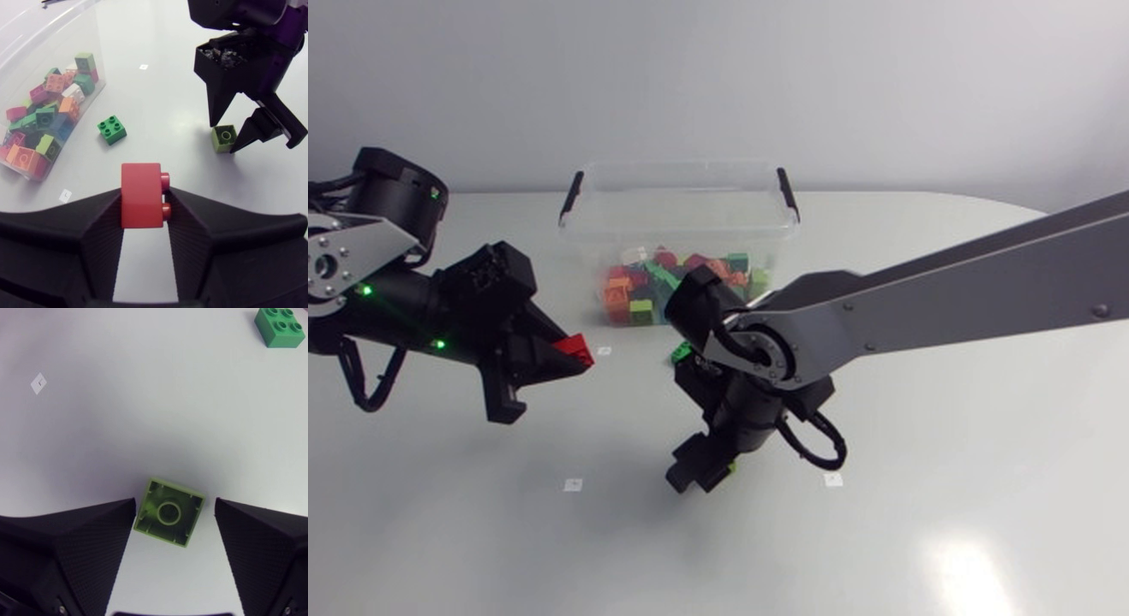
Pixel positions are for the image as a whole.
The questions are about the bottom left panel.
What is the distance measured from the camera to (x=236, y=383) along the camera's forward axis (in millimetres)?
119

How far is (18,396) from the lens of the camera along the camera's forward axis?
15.1 centimetres

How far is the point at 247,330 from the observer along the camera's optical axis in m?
0.118

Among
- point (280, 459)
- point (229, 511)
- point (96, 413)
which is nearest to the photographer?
point (229, 511)

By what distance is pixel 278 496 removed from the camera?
113mm

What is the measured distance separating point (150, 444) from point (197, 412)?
0.038 metres

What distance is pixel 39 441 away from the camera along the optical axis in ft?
0.470

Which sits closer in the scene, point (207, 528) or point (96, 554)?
point (96, 554)

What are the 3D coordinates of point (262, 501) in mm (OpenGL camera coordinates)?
(73, -28, -115)

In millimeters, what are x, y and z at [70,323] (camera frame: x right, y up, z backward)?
(-89, 136, -145)

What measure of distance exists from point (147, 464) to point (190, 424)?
38 millimetres

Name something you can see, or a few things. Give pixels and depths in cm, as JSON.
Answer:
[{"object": "desk", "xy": [168, 411], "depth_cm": 12.6}, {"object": "lime brick", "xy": [168, 513], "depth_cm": 10.7}]

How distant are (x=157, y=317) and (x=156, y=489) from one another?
138 millimetres

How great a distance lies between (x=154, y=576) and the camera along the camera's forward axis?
12.5cm

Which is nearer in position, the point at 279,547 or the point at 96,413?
the point at 279,547

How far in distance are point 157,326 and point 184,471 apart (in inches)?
4.62

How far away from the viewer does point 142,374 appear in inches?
5.13

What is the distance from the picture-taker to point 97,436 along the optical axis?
0.440 feet
